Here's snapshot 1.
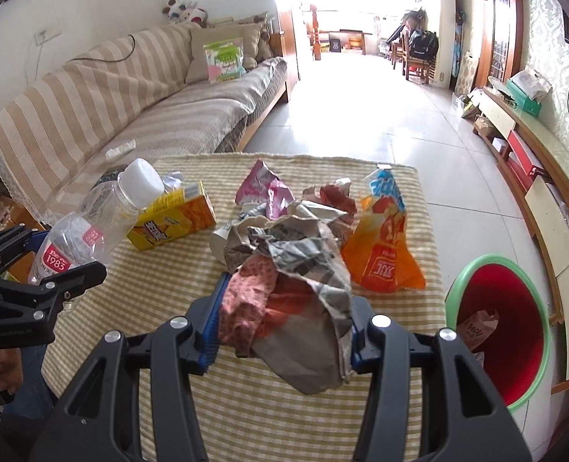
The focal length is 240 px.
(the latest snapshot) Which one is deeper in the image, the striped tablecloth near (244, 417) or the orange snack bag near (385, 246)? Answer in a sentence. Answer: The orange snack bag, it's more distant.
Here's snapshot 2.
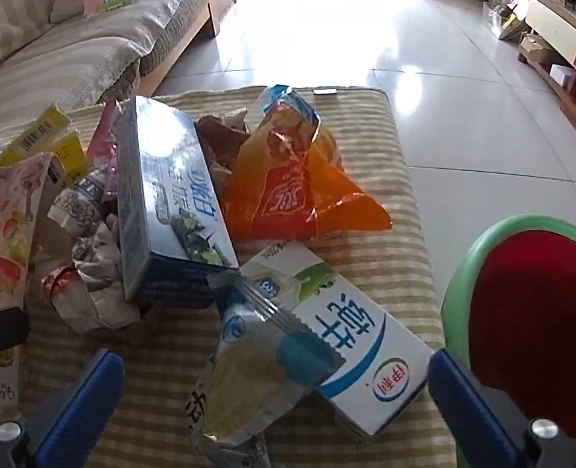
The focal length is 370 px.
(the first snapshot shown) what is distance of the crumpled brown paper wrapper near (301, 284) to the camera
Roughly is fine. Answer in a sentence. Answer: I'd estimate 3 in.
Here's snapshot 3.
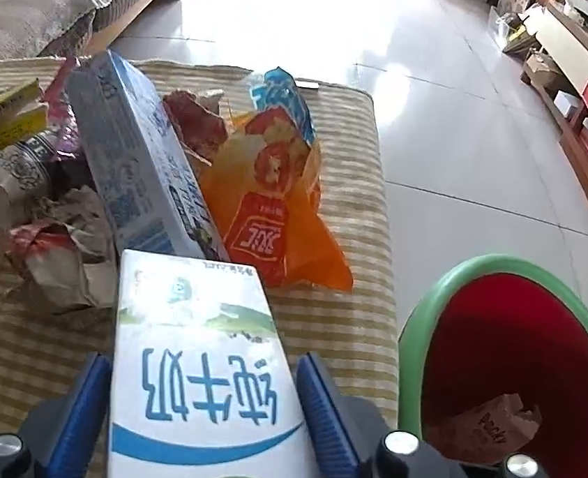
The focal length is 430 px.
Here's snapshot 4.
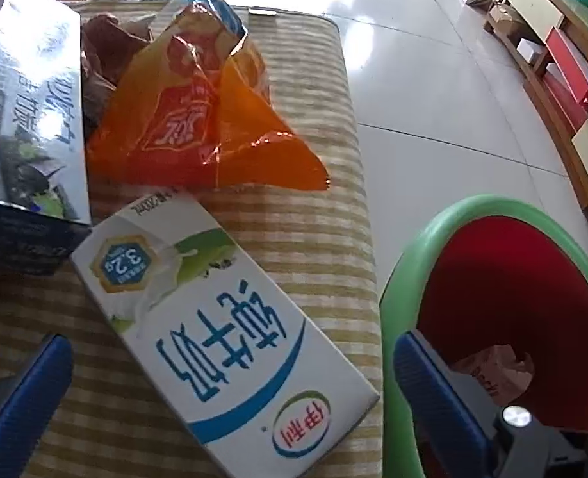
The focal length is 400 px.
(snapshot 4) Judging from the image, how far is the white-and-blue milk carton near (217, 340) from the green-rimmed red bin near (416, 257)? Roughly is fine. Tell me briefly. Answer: About 5 in.
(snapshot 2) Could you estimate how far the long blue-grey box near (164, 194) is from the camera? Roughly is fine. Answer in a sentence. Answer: That's 7 in.
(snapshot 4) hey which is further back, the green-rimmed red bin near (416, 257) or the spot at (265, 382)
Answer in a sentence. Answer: My answer is the green-rimmed red bin near (416, 257).
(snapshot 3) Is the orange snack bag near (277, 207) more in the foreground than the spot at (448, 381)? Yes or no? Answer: Yes.
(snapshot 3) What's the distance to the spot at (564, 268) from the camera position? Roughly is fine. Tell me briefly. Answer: About 38 in.
